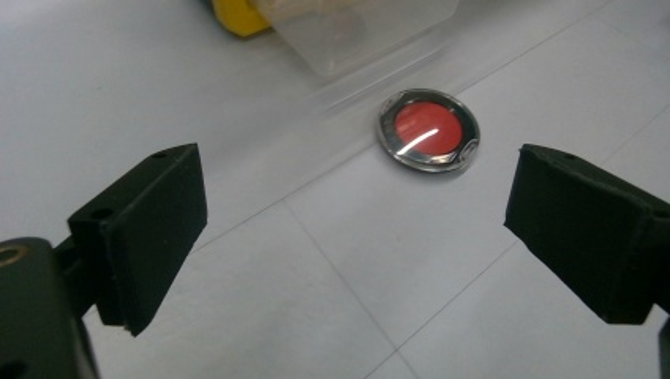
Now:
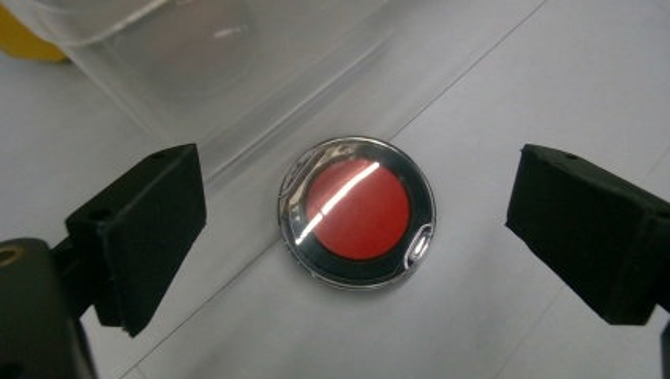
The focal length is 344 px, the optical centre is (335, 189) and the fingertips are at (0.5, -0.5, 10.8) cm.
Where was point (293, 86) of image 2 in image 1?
[385, 64]
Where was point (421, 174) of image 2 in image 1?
[471, 114]
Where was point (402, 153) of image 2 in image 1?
[459, 103]
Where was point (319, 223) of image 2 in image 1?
[403, 132]
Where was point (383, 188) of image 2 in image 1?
[445, 120]
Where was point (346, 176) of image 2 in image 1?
[422, 111]
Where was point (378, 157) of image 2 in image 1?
[443, 103]
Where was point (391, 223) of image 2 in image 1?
[449, 138]
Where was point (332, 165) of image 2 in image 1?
[413, 103]
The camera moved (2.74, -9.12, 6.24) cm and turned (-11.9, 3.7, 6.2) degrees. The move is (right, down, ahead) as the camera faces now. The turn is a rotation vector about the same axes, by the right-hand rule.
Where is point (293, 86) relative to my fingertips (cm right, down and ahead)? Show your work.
Same point in image 1: (385, 64)
Lens distortion: small
Corrected for the turn = (385, 64) rotated by (11.9, -3.7, -6.2) degrees = (347, -28)
Shift in y = -28 - 86 = -114 px
Pixels from centre = -28 - 189 = -217 px
Depth = (focal length * move down - pixels from centre * move ahead) / shift = (344 * (-9.12) - (-217) * 6.24) / (-114) = (-3137.28 - (-1354.08)) / (-114) = -1783.2 / (-114) = 15.6 cm
Right of the camera = (x - centre x) * depth / focal length = (293 - 335) * 15.6 / 344 = -1.9 cm
Down from the camera = (y - centre y) * depth / focal length = (86 - 189) * 15.6 / 344 = -4.7 cm
From the fingertips = (right, down, depth) - fingertips = (-1.9, -4.7, 15.6) - (0.5, -0.5, 10.8) = (-2.4, -4.2, 4.8) cm
If I closed now, would that point be between the fingertips? no
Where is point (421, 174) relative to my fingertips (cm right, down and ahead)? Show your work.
Same point in image 1: (471, 114)
Lens distortion: small
Corrected for the turn = (471, 114) rotated by (11.9, -3.7, -6.2) degrees = (442, 23)
Shift in y = 23 - 174 = -151 px
Pixels from centre = 23 - 189 = -166 px
Depth = (focal length * move down - pixels from centre * move ahead) / shift = (344 * (-9.12) - (-166) * 6.24) / (-151) = (-3137.28 - (-1035.84)) / (-151) = -2101.44 / (-151) = 13.9 cm
Right of the camera = (x - centre x) * depth / focal length = (421 - 335) * 13.9 / 344 = 3.5 cm
Down from the camera = (y - centre y) * depth / focal length = (174 - 189) * 13.9 / 344 = -0.6 cm
From the fingertips = (right, down, depth) - fingertips = (3.5, -0.6, 13.9) - (0.5, -0.5, 10.8) = (3.0, -0.1, 3.1) cm
If I closed now, would that point be between the fingertips? no
